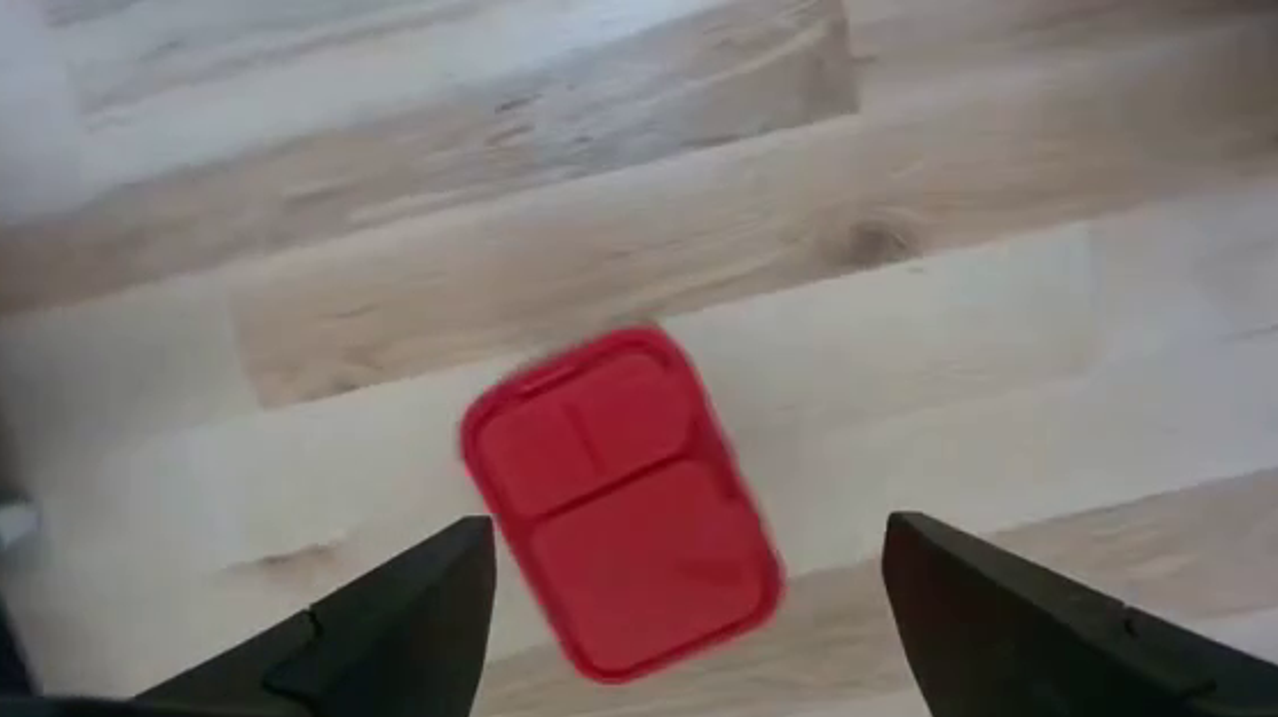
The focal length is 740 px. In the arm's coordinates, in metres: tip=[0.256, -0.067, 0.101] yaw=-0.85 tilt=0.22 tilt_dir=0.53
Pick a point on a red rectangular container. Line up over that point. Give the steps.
Red rectangular container: at (624, 502)
Spot straight below the gripper: (680, 495)
Error right in the picture ≈ -0.011 m
Error up in the picture ≈ -0.001 m
Picture right, in the arm's axes = (cos(yaw), sin(yaw)) = (cos(-0.85), sin(-0.85)) = (0.660, -0.751)
Picture up, in the arm's axes = (-sin(yaw), cos(yaw)) = (0.751, 0.660)
Move = error right * picture right + error up * picture up = -0.011 * (0.660, -0.751) + (-0.001) * (0.751, 0.660) = (-0.008, 0.008) m
Target = tip + move = (0.256, -0.067) + (-0.008, 0.008) = (0.248, -0.059) m
Length of the move = sqrt((-0.008)^2 + 0.008^2) = 0.011 m
Lined up before moving (within 0.02 m)? 0.011 < 0.02, so yes
